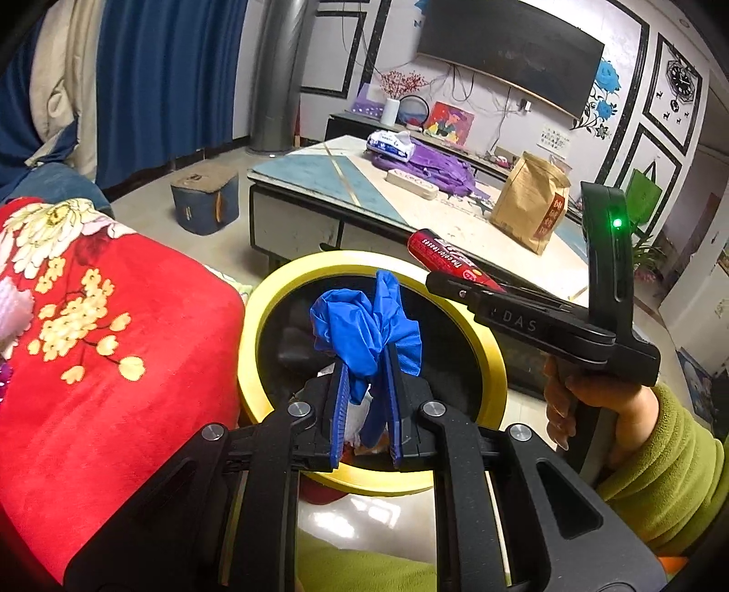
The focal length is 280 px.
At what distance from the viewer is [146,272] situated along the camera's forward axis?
0.551 feet

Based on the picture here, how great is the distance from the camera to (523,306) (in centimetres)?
13.1

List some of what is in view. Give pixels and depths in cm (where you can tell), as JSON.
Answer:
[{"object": "yellow-rimmed bin", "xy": [255, 319], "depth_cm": 23.8}, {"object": "blue glove", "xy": [365, 326], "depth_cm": 11.4}, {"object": "red blanket", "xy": [114, 328]}]

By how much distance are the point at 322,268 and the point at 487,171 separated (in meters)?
1.582

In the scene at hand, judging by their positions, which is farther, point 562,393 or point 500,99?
point 500,99

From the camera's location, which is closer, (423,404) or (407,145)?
(423,404)

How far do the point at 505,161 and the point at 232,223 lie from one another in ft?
5.644

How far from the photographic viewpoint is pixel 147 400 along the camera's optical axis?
11.1 cm

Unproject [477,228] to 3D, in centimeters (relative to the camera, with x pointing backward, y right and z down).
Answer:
(-71.1, 30.7, -16.8)

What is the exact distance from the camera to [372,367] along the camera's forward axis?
4.21 inches

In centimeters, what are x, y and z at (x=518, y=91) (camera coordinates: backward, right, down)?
(-133.9, 105.0, -135.9)

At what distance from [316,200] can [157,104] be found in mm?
1546

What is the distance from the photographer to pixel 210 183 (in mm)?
1015

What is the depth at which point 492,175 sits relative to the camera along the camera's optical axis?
1484mm

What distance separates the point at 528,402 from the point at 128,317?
1.049m

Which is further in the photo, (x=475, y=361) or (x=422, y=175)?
(x=422, y=175)

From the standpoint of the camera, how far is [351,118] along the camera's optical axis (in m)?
1.582

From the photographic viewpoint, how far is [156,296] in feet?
0.519
